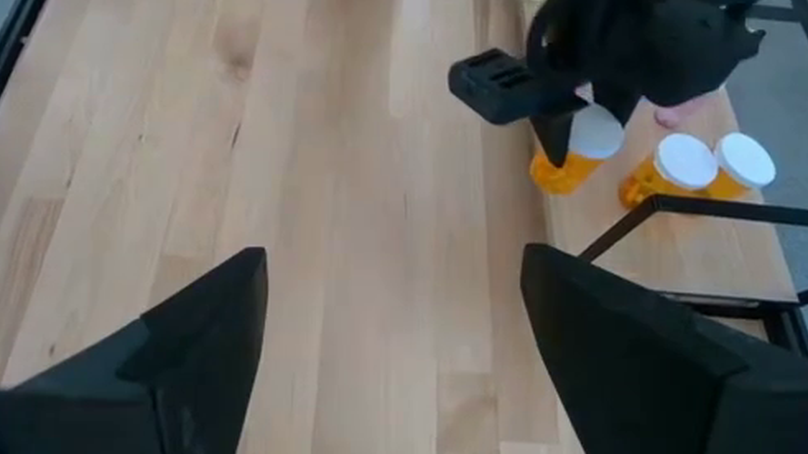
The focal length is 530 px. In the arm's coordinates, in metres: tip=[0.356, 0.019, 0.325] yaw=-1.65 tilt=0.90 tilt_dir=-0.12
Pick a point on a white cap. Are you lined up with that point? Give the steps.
White cap: pixel (742, 158)
Going straight down, the gripper lands at: (337, 431)
Gap right in the picture ≈ 0.301 m
Gap up in the picture ≈ 0.178 m
Picture right, in the arm's axes = (cos(yaw), sin(yaw)) = (cos(-1.65), sin(-1.65)) = (-0.079, -0.997)
Picture up, in the arm's axes = (-sin(yaw), cos(yaw)) = (0.997, -0.079)
Move = gap right × picture right + gap up × picture up = 0.301 × (-0.079, -0.997) + 0.178 × (0.997, -0.079) = (0.154, -0.314) m
New position = tip + move = (0.356, 0.019) + (0.154, -0.314) = (0.510, -0.295) m
Length of the move = √(0.154² + (-0.314)²) = 0.350 m
Lined up (within 0.02 m)? 0.350 ≥ 0.02, so no
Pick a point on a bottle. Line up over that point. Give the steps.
Bottle: pixel (598, 132)
Going straight down, the gripper lands at: (337, 431)
Gap right in the picture ≈ 0.169 m
Gap up in the picture ≈ 0.173 m
Picture right, in the arm's axes = (cos(yaw), sin(yaw)) = (cos(-1.65), sin(-1.65)) = (-0.079, -0.997)
Picture up, in the arm's axes = (-sin(yaw), cos(yaw)) = (0.997, -0.079)
Move = gap right × picture right + gap up × picture up = 0.169 × (-0.079, -0.997) + 0.173 × (0.997, -0.079) = (0.159, -0.182) m
New position = tip + move = (0.356, 0.019) + (0.159, -0.182) = (0.515, -0.163) m
Length of the move = √(0.159² + (-0.182)²) = 0.242 m
Lined up before the move (within 0.02 m)? 0.242 ≥ 0.02, so no
